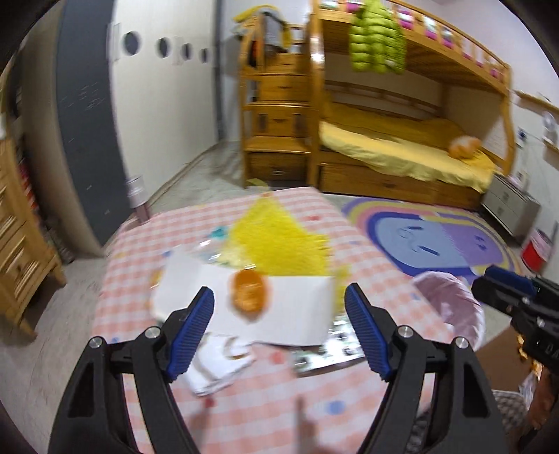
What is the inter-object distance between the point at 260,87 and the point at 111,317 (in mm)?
1972

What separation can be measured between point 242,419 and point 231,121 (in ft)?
9.278

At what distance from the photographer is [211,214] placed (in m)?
0.397

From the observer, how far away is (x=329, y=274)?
0.234 m

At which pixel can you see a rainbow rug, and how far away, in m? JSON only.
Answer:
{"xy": [437, 241], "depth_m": 0.995}

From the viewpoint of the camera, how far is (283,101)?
1.587 meters

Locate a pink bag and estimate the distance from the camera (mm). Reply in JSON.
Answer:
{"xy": [451, 304], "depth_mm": 442}

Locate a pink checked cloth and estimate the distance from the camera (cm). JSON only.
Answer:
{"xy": [280, 412], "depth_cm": 14.4}

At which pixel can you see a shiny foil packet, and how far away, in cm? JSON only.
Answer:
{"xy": [328, 346], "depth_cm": 18.8}

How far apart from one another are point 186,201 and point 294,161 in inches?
30.31

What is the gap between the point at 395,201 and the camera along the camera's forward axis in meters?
1.331

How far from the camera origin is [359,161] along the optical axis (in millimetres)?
1225

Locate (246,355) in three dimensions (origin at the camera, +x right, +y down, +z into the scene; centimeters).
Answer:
(-3.1, 11.7, 18.7)

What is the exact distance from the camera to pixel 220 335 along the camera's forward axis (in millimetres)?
200

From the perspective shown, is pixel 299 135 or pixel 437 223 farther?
pixel 299 135

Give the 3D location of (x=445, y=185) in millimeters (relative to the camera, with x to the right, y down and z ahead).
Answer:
(1230, -377, 1211)

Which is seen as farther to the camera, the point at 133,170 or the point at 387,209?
the point at 387,209

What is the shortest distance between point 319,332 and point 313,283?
0.056m

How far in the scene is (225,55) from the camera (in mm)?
1865

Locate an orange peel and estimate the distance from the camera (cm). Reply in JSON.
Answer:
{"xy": [249, 292], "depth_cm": 21.4}

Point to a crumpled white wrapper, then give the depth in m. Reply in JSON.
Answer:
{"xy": [220, 363], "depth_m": 0.174}

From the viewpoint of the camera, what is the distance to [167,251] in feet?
1.024

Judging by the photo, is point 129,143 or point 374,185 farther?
point 374,185
